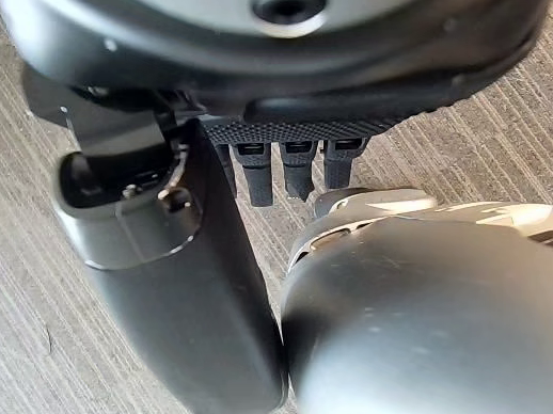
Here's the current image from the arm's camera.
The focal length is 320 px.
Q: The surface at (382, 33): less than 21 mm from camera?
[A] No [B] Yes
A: A
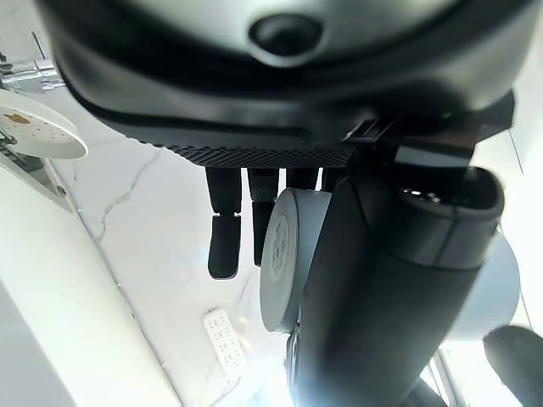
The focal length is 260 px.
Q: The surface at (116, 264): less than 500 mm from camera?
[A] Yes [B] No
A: B
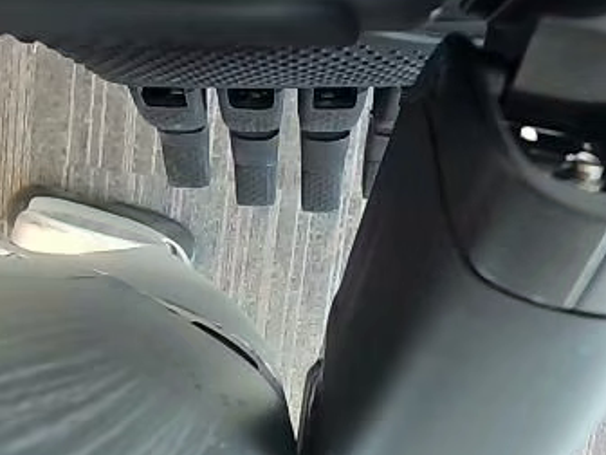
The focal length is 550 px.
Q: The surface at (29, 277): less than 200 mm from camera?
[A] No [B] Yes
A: B
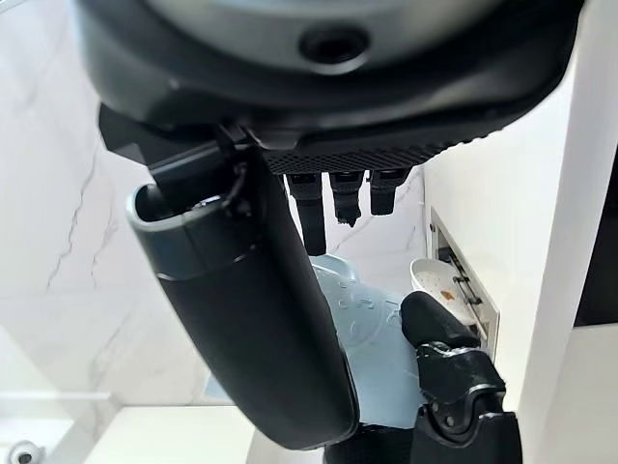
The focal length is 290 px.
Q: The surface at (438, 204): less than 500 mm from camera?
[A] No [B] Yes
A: A
